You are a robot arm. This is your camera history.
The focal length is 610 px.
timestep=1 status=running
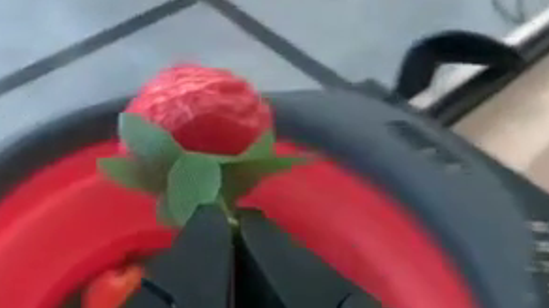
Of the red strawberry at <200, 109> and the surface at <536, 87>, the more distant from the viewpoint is the surface at <536, 87>.
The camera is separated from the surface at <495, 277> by 20.1 cm.
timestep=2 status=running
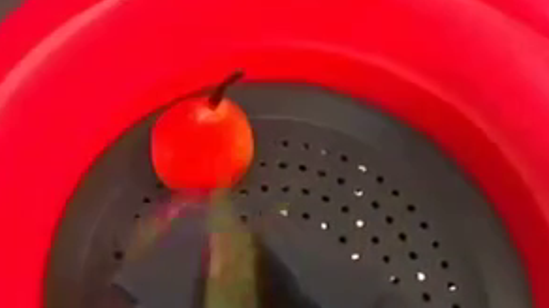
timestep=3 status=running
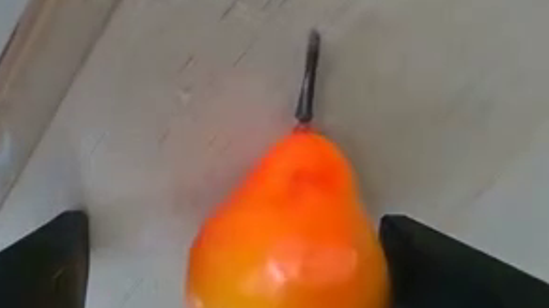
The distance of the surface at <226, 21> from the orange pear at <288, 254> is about 3.6 cm.
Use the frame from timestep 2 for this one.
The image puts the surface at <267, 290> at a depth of 9.3 cm.
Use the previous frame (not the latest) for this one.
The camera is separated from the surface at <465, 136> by 18.9 cm.
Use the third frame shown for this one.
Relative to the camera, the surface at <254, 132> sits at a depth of 10.2 cm.
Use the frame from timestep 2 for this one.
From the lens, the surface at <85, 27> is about 15.1 cm away.
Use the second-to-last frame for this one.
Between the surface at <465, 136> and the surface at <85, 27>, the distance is 11.3 cm.
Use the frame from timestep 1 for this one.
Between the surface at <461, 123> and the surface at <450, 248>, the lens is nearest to the surface at <450, 248>.
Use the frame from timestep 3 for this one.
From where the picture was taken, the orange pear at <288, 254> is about 8.9 cm away.
